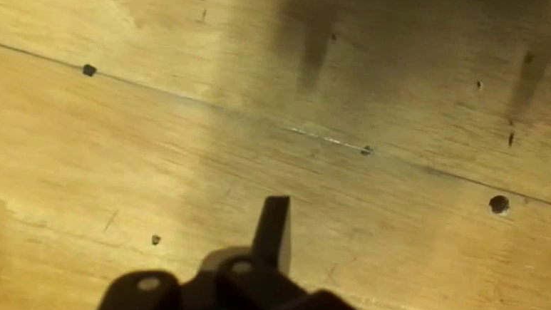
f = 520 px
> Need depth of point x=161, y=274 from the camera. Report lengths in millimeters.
approximately 115 millimetres
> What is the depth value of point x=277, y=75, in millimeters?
approximately 221 millimetres
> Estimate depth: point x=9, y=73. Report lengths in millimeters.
approximately 238 millimetres
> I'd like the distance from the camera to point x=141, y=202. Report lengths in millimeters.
approximately 254 millimetres
